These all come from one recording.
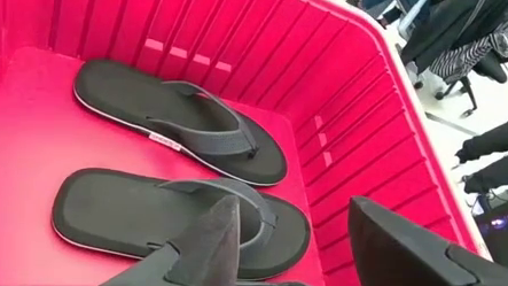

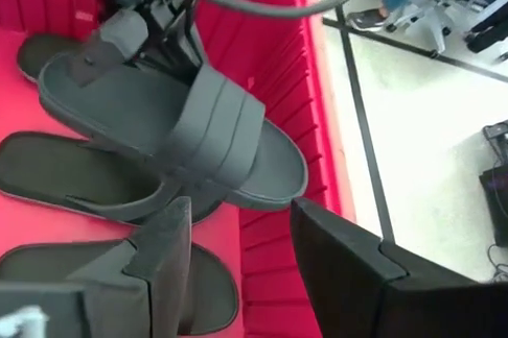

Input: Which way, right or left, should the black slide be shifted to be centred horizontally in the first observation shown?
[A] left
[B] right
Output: [B]
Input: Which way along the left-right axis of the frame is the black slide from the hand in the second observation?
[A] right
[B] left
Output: [B]
